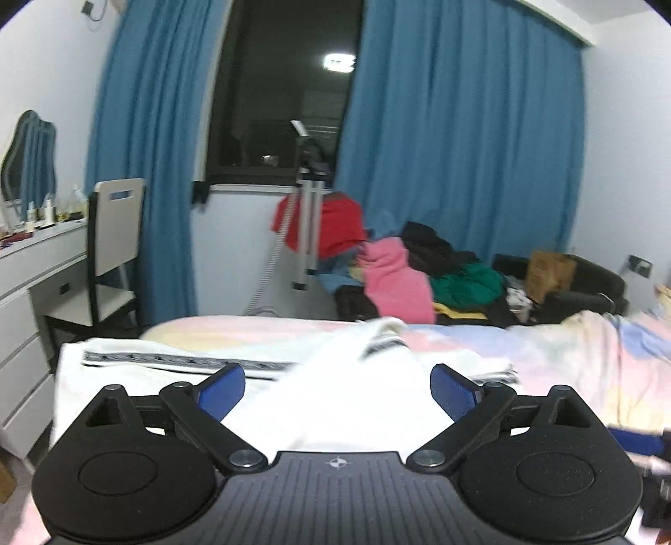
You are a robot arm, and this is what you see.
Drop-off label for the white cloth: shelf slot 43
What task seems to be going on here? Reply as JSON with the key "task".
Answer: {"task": "handling or folding a white cloth item on a bed"}
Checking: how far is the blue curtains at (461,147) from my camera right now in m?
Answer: 1.53 m
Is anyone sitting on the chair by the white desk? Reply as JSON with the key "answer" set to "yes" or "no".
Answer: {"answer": "no"}
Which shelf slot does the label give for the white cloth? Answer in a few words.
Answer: Shelf slot 43
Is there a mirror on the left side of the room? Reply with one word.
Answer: Yes
